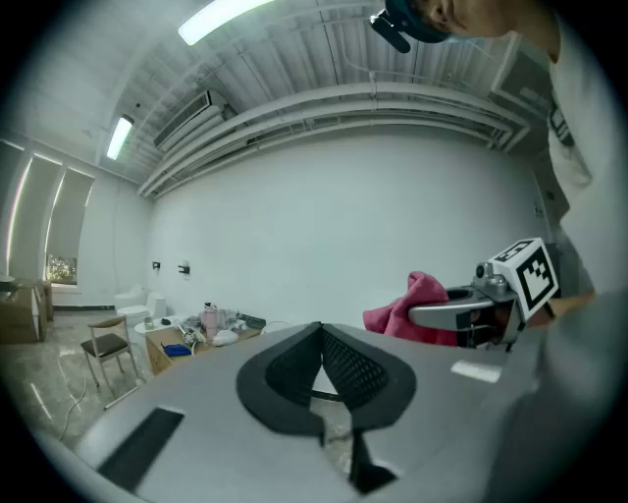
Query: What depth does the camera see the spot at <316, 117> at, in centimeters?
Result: About 119.4 centimetres from the camera.
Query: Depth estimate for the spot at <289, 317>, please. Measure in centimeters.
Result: Estimated at 119.7 centimetres.
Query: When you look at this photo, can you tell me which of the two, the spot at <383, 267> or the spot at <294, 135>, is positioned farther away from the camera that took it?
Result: I think the spot at <294, 135>.
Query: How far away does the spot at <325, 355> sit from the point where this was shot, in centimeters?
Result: Around 9.5 centimetres.
